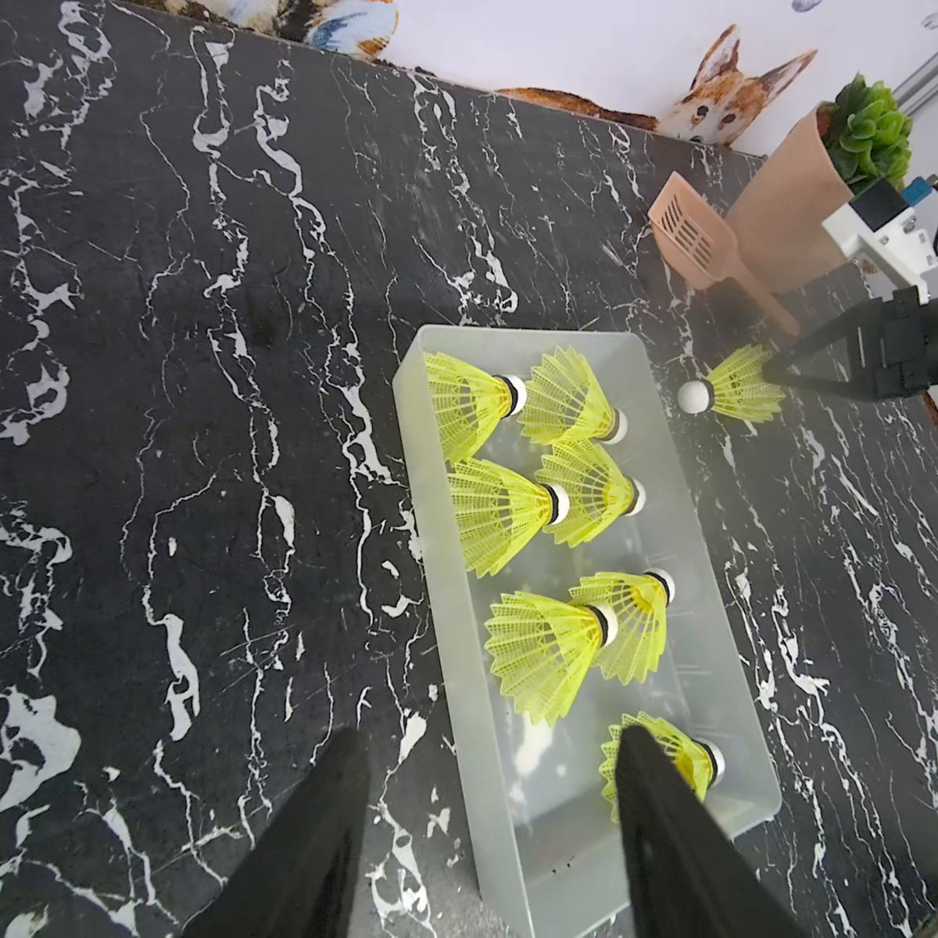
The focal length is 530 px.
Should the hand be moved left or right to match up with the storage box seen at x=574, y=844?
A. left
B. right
B.
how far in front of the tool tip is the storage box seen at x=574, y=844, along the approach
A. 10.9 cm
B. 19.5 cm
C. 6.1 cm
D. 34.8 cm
A.
